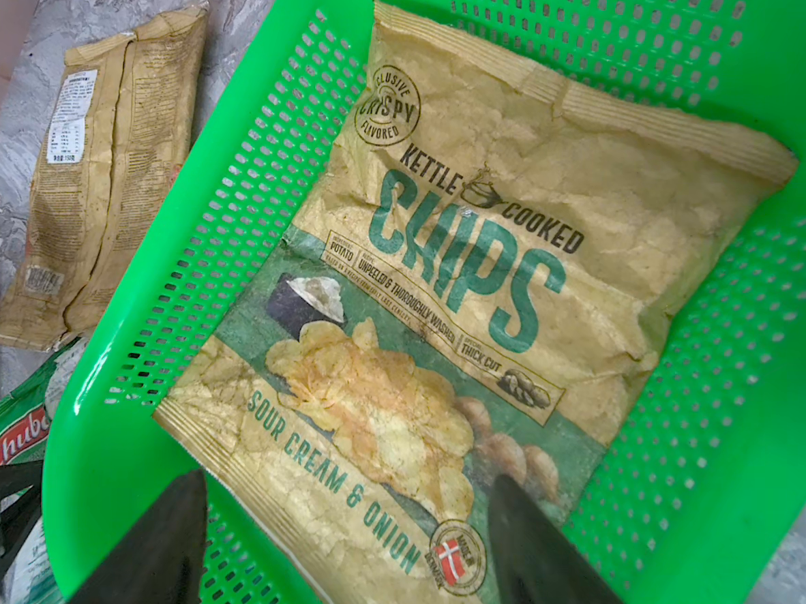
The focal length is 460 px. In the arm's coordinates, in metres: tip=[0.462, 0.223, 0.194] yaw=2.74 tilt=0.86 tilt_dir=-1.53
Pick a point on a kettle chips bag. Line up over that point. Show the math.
Kettle chips bag: pixel (496, 273)
Spot straight below the gripper: (488, 434)
Error right in the picture ≈ 0.012 m
Error up in the picture ≈ 0.072 m
Picture right, in the arm's axes = (cos(yaw), sin(yaw)) = (cos(2.74), sin(2.74)) = (-0.920, 0.391)
Picture up, in the arm's axes = (-sin(yaw), cos(yaw)) = (-0.391, -0.920)
Move = error right × picture right + error up × picture up = 0.012 × (-0.920, 0.391) + 0.072 × (-0.391, -0.920) = (-0.039, -0.062) m
Target = tip + move = (0.462, 0.223) + (-0.039, -0.062) = (0.423, 0.161) m
Length of the move = √((-0.039)² + (-0.062)²) = 0.073 m
Already lined up (within 0.02 m)? 0.073 ≥ 0.02, so no
